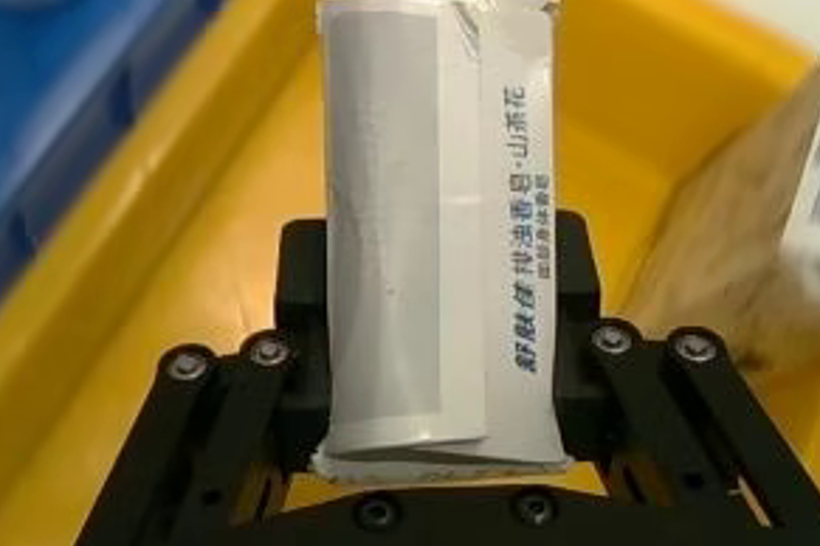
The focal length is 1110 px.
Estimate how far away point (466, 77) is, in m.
0.158
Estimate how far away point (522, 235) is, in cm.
15.5
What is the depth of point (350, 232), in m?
0.156
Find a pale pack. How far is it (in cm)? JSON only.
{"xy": [438, 187], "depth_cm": 15.5}
